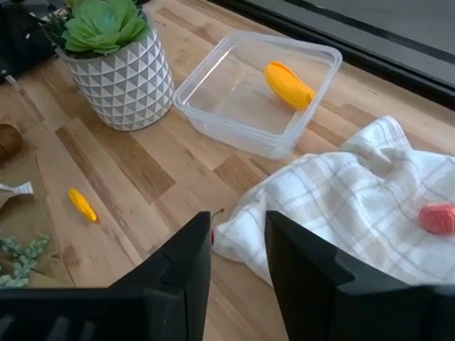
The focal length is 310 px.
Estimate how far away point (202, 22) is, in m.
0.602
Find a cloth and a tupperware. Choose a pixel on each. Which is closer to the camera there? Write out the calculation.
Cloth: pixel (377, 205), depth ≈ 30.2 cm
Tupperware: pixel (256, 90), depth ≈ 46.3 cm
Comparison: 30.2 < 46.3
Closer to the camera: cloth
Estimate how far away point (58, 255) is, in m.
0.358
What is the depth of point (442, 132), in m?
0.371
